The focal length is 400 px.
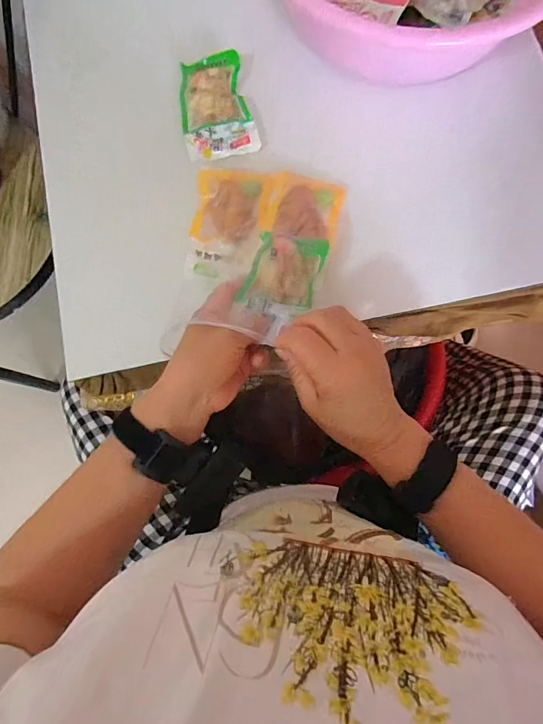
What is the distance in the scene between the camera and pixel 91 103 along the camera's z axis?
47.5 cm

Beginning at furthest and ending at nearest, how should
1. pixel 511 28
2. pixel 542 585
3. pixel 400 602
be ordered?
pixel 511 28, pixel 542 585, pixel 400 602

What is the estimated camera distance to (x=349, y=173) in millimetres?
466

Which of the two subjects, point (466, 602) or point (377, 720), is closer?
point (377, 720)

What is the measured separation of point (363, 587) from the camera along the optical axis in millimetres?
224

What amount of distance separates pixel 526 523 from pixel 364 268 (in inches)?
10.82

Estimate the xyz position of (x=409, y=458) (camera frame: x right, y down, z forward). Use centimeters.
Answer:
(10.2, 7.1, 30.0)

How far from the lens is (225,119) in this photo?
1.520ft

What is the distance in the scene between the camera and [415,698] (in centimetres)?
17.5

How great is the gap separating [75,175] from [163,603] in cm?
44.4

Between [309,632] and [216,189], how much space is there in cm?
41.0

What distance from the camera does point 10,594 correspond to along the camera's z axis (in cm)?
27.0

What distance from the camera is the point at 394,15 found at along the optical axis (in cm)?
41.3

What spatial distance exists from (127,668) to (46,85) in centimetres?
58.8

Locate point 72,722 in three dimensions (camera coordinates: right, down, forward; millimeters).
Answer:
(-79, 144, 162)

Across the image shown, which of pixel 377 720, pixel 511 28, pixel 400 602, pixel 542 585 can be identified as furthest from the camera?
pixel 511 28

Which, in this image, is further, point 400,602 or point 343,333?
point 343,333

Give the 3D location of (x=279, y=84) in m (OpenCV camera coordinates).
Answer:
(0.009, -0.333, 0.485)

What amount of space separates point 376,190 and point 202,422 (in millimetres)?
330

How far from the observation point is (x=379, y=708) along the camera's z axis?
0.173m

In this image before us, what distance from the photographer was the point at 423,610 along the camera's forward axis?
0.211 meters

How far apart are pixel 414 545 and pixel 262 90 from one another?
508 millimetres

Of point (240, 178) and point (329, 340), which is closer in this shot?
point (329, 340)
